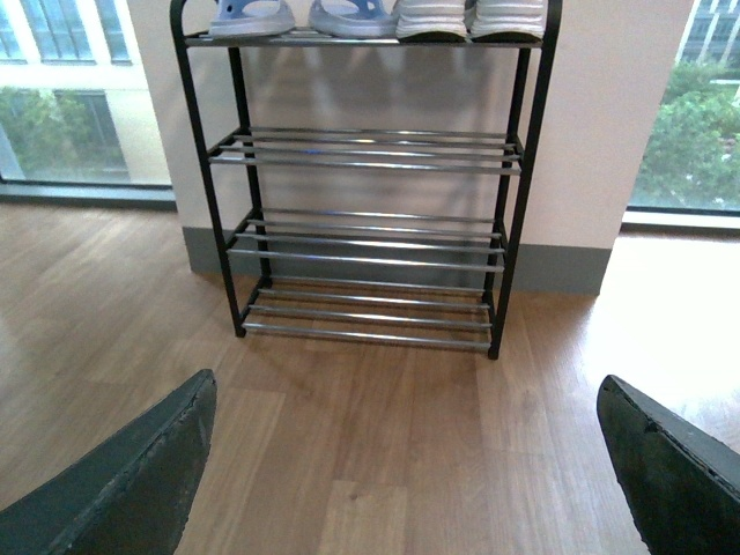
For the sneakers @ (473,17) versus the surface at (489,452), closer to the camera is the sneakers @ (473,17).
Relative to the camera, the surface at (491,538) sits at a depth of 56.8 cm.
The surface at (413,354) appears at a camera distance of 85.0 cm.
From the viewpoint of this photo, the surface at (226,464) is 65.8 cm away.
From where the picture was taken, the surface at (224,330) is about 91.1 cm away.
